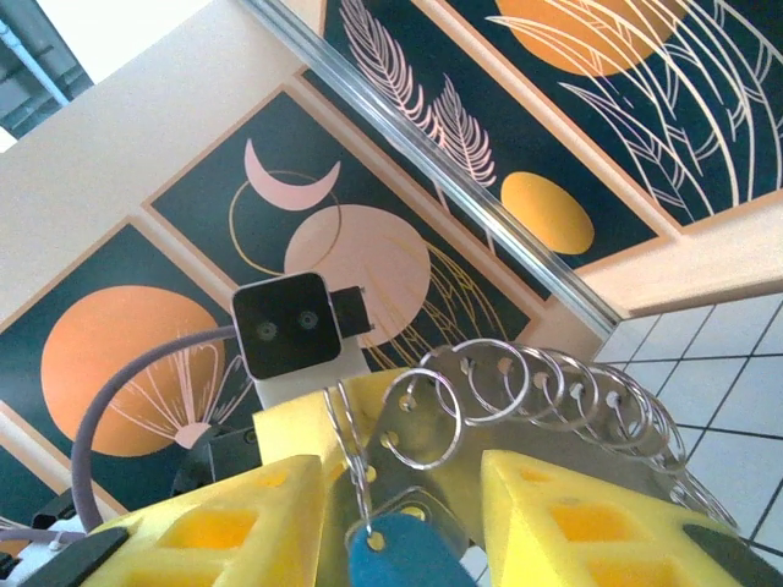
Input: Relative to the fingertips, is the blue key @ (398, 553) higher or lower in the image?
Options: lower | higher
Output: lower
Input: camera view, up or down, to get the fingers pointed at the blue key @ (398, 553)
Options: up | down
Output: down
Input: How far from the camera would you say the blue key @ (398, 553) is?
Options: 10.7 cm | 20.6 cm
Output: 10.7 cm
